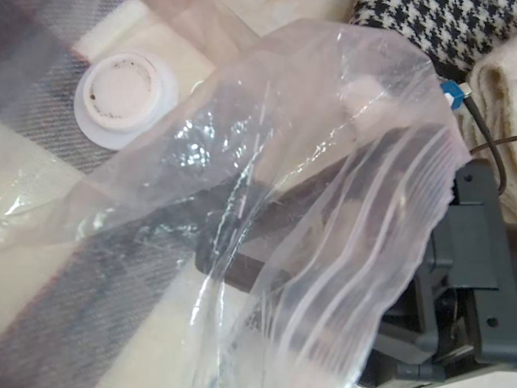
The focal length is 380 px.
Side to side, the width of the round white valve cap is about 5.4 cm.
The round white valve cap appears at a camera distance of 19.0 cm.
